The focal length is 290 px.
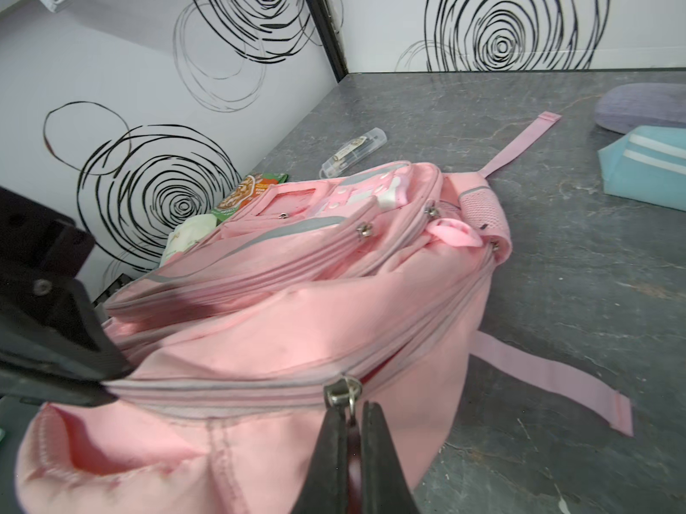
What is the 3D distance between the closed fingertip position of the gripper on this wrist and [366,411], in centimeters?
1.3

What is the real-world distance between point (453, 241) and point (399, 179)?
83 mm

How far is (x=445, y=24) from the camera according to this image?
0.570 m

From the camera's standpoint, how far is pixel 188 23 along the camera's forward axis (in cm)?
57.4

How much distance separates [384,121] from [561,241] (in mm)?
393

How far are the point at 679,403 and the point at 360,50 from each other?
2.770 feet

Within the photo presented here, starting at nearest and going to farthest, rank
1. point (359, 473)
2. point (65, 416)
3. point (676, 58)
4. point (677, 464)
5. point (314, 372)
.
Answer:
point (359, 473)
point (314, 372)
point (65, 416)
point (677, 464)
point (676, 58)

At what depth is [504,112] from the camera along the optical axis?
0.451m

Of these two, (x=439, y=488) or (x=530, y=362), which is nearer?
(x=439, y=488)

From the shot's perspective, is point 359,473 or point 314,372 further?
point 314,372

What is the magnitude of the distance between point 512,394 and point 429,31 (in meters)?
0.663

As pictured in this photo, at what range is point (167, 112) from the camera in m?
0.600

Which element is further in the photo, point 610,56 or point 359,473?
point 610,56

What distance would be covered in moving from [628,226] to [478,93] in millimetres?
336

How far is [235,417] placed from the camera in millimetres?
100

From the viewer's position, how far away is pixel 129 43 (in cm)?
53.0

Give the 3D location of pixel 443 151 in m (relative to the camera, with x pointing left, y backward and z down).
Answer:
(-0.163, -0.459, -0.160)

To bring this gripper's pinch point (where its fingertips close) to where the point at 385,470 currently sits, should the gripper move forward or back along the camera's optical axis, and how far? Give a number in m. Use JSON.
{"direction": "back", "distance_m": 0.031}

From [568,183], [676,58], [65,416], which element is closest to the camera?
[65,416]

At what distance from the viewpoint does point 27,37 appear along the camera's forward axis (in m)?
0.453

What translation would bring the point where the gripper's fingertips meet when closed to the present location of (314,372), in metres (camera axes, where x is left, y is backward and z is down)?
(0.012, -0.004, -0.013)

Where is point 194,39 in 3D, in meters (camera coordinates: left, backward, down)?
(0.299, -0.589, -0.413)

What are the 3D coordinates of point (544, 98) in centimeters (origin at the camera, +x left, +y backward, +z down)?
(-31.5, -43.3, -23.1)

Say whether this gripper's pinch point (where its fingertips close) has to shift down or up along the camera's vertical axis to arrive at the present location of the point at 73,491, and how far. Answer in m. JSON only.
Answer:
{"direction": "down", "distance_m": 0.026}

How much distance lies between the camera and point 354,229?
17.3cm

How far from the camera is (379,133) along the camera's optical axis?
53.6 cm

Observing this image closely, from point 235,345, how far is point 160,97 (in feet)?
2.174
